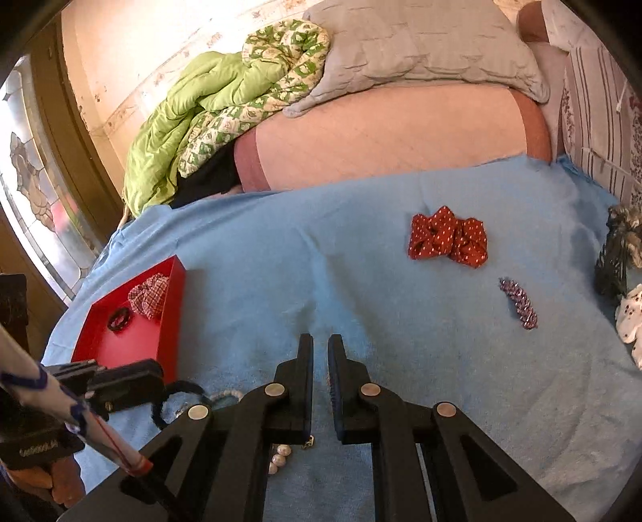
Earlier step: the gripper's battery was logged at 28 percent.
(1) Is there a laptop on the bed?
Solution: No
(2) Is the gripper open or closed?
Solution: Open
(3) delta depth the tray near column 169, row 321 vs the purple clip near column 518, row 303? Use millimetres.
Solution: 97
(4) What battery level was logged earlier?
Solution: 28 percent
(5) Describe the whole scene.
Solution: A black gripper reaches over a bed covered with a blue sheet, where several hair accessories are lying. A red box on the left holds a couple of items, and pillows and a folded green quilt are at the back. A patterned glass window is on the left.
